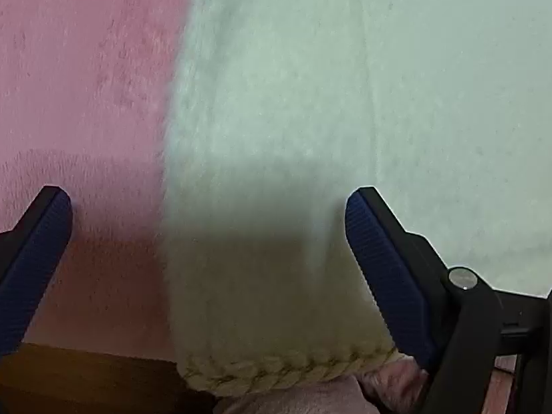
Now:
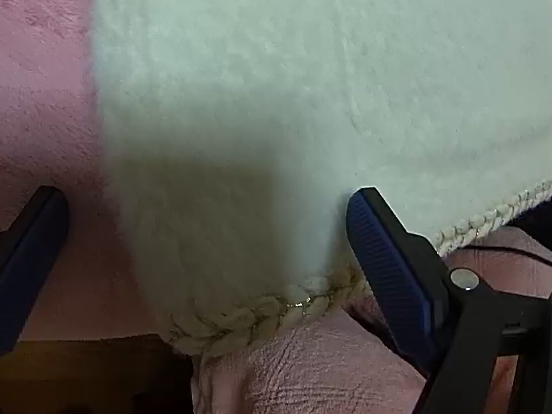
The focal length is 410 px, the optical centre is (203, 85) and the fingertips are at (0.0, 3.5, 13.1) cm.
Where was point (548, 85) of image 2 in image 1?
out of view
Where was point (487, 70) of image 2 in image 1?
[513, 183]
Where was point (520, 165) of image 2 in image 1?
[535, 272]
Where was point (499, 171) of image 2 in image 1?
[512, 276]
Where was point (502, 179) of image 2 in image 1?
[514, 284]
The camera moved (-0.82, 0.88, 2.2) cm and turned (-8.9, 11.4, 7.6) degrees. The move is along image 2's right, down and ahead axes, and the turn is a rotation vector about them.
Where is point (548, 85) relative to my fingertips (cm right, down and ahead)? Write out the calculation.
In image 1: out of view, so can't triangulate
Estimated depth ≈ 15.3 cm
Right of the camera ≈ 17.5 cm
Down from the camera ≈ 0.0 cm
Offset = (right, down, depth) − fingertips = (17.5, 0.0, 15.3) − (0.0, 3.5, 13.1) = (17.5, -3.5, 2.2) cm
Is that point where the fingertips would close? no
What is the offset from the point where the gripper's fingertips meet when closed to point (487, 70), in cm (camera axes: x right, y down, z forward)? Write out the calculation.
In image 1: (513, 183)
Lens distortion: too large to triangulate
Estimated depth ≈ 14.0 cm
Right of the camera ≈ 11.7 cm
Down from the camera ≈ -0.6 cm
Offset = (right, down, depth) − fingertips = (11.7, -0.6, 14.0) − (0.0, 3.5, 13.1) = (11.7, -4.1, 0.9) cm
Is that point where the fingertips would close? no
